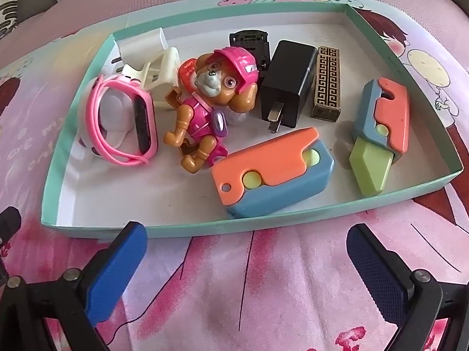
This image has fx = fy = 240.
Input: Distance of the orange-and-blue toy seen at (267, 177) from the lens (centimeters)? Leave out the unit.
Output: 13.1
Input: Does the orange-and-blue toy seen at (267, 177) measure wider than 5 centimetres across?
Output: no
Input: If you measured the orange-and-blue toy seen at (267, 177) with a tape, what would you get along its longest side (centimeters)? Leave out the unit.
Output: 6.8
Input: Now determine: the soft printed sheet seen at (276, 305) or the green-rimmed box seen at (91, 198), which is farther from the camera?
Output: green-rimmed box
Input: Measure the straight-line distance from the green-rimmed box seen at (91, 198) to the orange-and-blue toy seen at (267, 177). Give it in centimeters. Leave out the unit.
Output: 13.1
